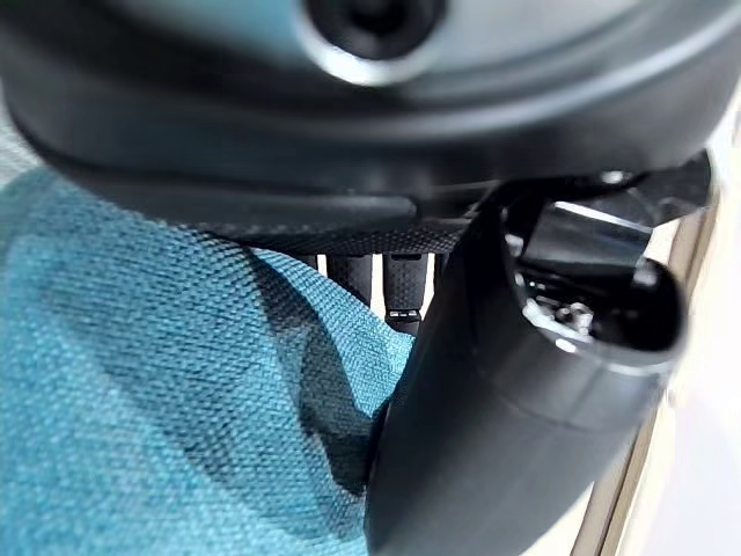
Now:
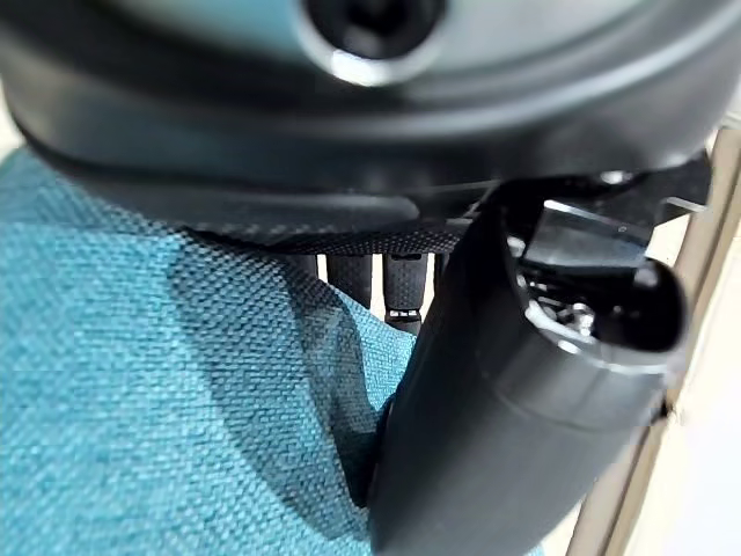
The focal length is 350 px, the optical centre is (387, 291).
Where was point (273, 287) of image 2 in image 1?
moved
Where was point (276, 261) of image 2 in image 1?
moved
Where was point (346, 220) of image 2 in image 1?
on the gripper
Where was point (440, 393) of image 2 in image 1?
on the gripper
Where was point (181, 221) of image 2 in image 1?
on the gripper
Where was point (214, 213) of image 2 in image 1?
on the gripper
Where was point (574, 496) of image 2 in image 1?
on the gripper
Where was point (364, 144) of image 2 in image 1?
on the gripper
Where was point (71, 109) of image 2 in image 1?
on the gripper
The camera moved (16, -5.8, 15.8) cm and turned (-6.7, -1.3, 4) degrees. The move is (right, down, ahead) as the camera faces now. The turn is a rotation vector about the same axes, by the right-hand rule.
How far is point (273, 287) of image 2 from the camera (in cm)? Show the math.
In image 1: it moved, so can't triangulate
Depth by eye ≈ 7.6 cm
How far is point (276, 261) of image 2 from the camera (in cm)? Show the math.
In image 1: it moved, so can't triangulate
Depth by eye ≈ 7.8 cm
